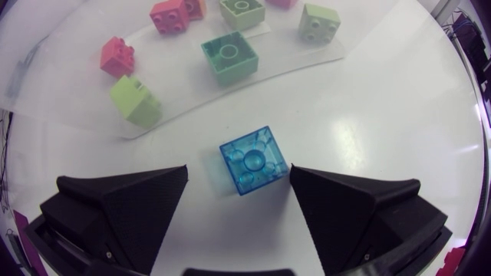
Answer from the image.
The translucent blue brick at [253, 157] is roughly 3.1 centimetres across.
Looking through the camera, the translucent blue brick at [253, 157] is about 9.8 centimetres away.
